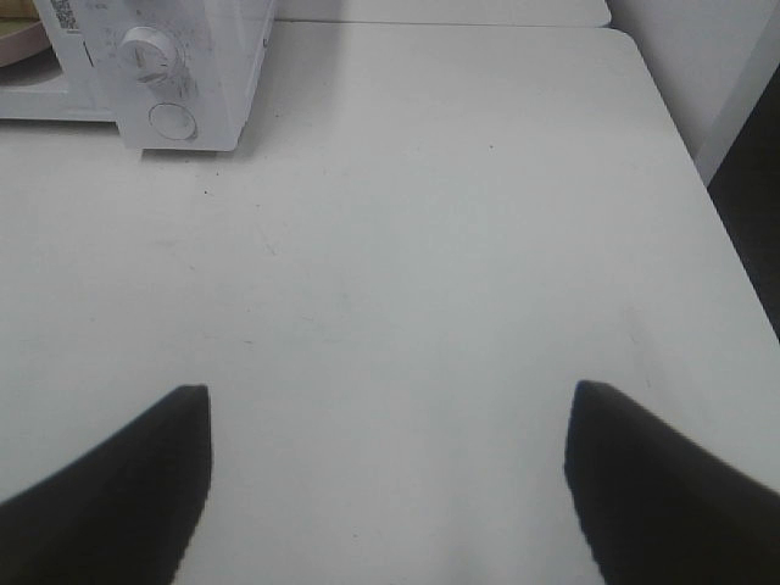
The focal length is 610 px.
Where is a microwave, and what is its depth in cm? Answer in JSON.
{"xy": [166, 70], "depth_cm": 44.0}
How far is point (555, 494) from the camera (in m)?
0.344
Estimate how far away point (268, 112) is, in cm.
57.7
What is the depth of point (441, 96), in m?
0.600
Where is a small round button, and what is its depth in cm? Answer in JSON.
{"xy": [172, 121], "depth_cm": 49.2}
